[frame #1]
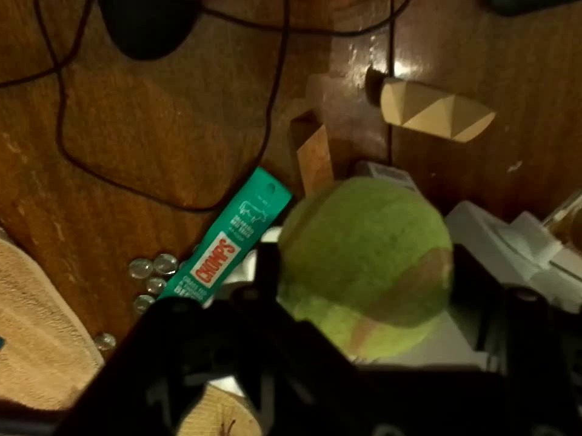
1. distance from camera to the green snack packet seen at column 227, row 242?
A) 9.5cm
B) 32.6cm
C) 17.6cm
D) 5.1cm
B
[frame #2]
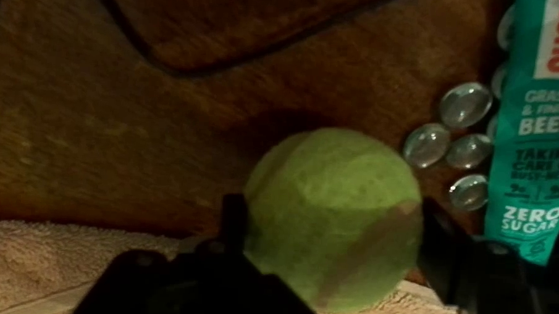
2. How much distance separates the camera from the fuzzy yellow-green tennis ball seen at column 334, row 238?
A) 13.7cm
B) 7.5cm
A
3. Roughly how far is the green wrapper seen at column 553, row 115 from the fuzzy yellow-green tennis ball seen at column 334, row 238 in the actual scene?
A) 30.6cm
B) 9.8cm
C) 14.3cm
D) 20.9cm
B
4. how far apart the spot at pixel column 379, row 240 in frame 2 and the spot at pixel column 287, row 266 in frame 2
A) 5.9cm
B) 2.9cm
B
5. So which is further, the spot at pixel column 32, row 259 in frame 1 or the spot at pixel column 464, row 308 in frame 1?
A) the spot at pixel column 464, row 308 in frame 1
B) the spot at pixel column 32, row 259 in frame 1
B
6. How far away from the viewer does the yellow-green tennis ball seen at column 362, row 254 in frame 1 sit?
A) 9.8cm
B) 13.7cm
B
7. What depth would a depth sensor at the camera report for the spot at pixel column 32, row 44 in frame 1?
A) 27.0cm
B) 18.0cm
A
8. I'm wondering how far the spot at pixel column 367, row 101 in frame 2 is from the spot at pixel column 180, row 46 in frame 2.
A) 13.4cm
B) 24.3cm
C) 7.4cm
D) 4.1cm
C
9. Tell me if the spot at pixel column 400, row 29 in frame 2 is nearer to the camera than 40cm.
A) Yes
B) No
A
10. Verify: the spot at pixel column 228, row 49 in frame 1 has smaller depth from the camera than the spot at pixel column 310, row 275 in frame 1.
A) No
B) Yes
A
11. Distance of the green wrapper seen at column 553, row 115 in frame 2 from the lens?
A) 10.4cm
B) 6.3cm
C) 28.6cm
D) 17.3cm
D
